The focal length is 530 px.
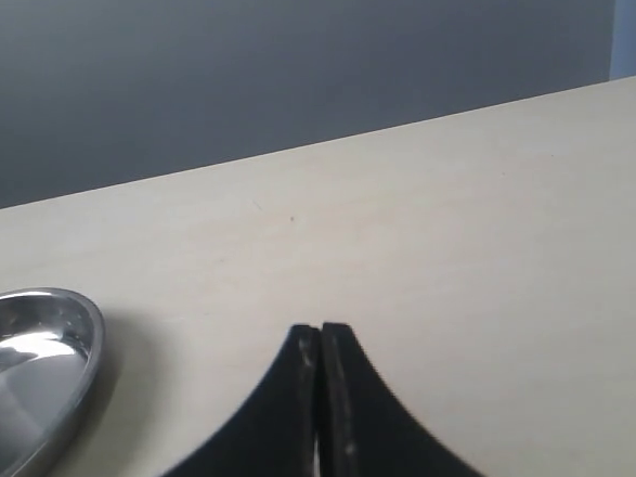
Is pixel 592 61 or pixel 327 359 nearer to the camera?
pixel 327 359

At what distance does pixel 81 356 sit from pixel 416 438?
36.7cm

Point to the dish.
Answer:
(28, 345)

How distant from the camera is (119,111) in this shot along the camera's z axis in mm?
884

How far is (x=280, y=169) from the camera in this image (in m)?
0.591

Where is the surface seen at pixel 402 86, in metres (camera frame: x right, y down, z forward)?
(0.138, -0.249, 0.866)

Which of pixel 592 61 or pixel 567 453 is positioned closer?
pixel 567 453

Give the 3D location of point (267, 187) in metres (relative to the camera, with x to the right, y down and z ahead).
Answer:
(-0.054, -0.054, 0.562)

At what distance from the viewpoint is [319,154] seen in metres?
0.599

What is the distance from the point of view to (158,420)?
335 millimetres

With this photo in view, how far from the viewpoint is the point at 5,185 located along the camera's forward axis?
96.9 cm

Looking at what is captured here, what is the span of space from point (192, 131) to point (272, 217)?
0.471 metres

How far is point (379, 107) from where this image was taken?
35.12 inches

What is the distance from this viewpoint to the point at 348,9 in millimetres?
789

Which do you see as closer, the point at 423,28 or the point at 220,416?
the point at 220,416

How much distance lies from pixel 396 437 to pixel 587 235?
1.176 feet

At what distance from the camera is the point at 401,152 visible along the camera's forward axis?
1.828 ft

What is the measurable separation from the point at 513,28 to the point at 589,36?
0.115 meters
